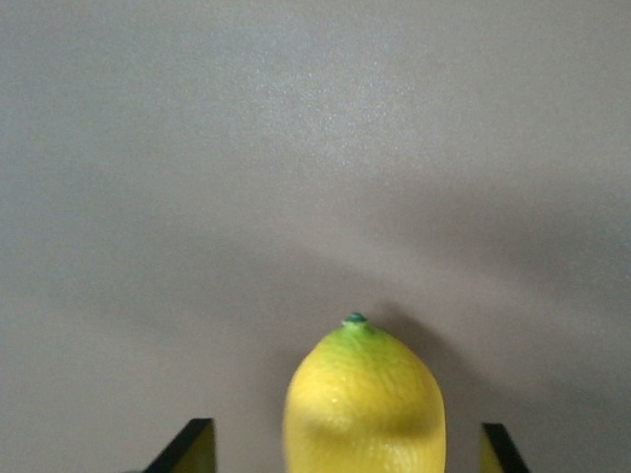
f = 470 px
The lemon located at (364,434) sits 2.1 centimetres from the gripper's fingertips.
